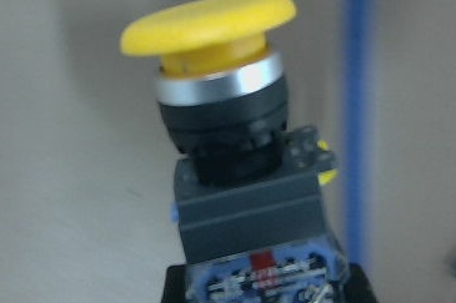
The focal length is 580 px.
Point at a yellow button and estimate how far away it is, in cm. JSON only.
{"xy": [208, 25], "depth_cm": 13.1}
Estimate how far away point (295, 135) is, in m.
0.148
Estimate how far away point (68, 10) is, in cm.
22.4
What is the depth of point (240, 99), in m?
0.133
